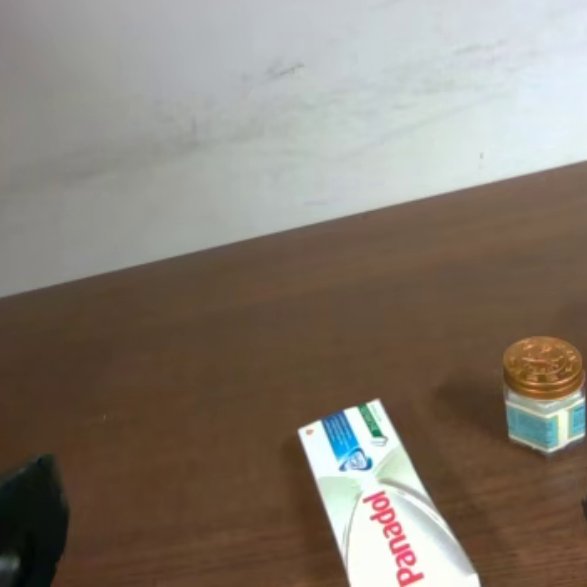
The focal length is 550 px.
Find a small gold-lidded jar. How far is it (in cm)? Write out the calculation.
Position in the image: (541, 360)
Edge pixels: (544, 336), (544, 452)
Size in the image = 452 - 336 = 116 px
Physical size ≈ 6.1 cm
Depth = focal length · physical size / size in the image = 550 · 6.1 / 116 = 28.9 cm
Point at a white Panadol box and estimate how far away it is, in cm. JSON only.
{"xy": [400, 547], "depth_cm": 23.4}
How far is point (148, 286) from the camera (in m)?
0.60
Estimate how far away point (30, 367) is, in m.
0.51
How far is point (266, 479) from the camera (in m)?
0.33
